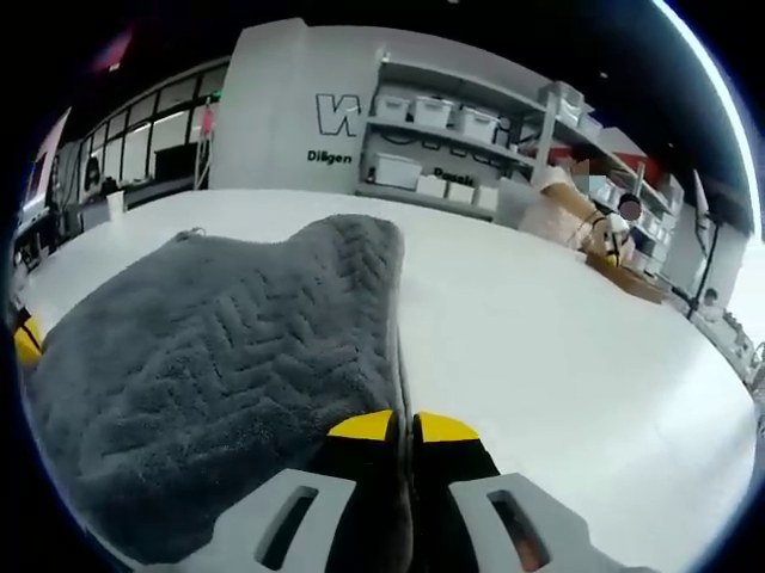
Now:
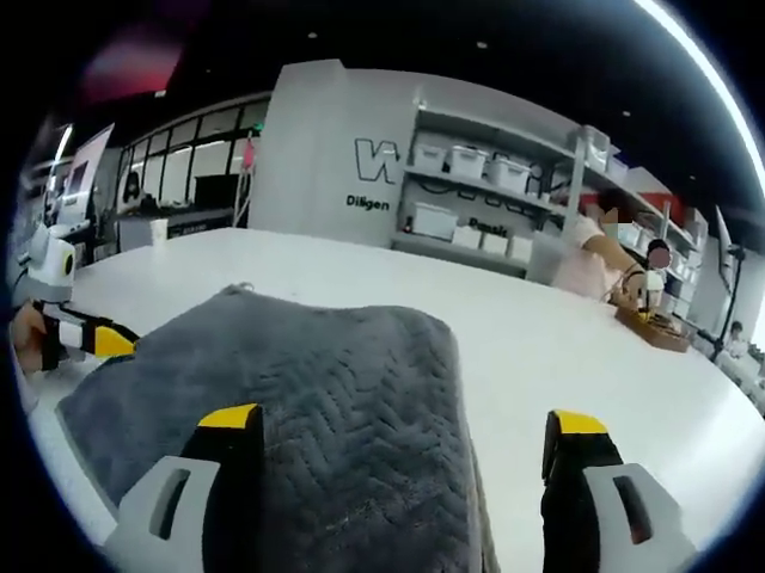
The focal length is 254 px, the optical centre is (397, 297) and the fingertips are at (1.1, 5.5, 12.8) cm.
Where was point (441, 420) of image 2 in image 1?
[364, 335]
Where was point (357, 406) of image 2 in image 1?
[266, 315]
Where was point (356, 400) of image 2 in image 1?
[265, 308]
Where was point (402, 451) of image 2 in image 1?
[308, 368]
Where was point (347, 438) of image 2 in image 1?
[246, 351]
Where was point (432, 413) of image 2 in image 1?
[354, 327]
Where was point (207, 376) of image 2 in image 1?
[136, 316]
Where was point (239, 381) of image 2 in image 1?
[166, 315]
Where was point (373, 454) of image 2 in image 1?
[274, 371]
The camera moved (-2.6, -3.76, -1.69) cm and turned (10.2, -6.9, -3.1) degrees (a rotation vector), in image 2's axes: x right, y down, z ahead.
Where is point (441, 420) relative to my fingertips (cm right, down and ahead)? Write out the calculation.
Same point in image 1: (364, 335)
Lens distortion: too large to triangulate
Depth ≈ 17.1 cm
Right of the camera ≈ 3.3 cm
Down from the camera ≈ 9.2 cm
Offset = (right, down, depth) - fingertips = (3.3, 9.2, 17.1) - (1.1, 5.5, 12.8) = (2.2, 3.7, 4.3) cm
Is that point where the fingertips would close? no
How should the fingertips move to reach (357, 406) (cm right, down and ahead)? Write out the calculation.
Same point in image 1: (266, 315)
Lens distortion: too large to triangulate
Depth ≈ 16.9 cm
Right of the camera ≈ -2.8 cm
Down from the camera ≈ 7.9 cm
Offset = (right, down, depth) - fingertips = (-2.8, 7.9, 16.9) - (1.1, 5.5, 12.8) = (-3.9, 2.4, 4.1) cm
Is that point where the fingertips would close? no
